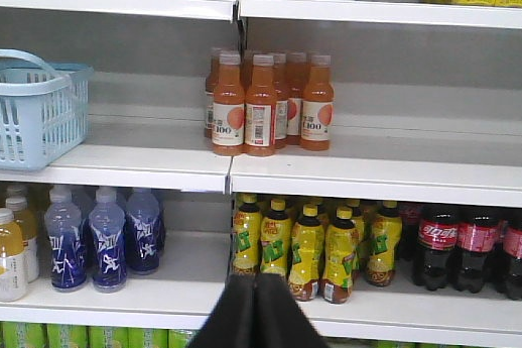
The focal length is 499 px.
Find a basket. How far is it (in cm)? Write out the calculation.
Position in the image: (8, 119)
Opposite edges: (5, 170), (13, 50)
Size in pixels = √((13 - 5)² + (170 - 50)²) = 120 px
Physical size ≈ 20.0 cm
Depth = focal length × physical size / size in pixels = 499 × 20.0 / 120 = 83.2 cm
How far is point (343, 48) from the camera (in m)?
1.146
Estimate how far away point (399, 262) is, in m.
1.196
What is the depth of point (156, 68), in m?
1.175
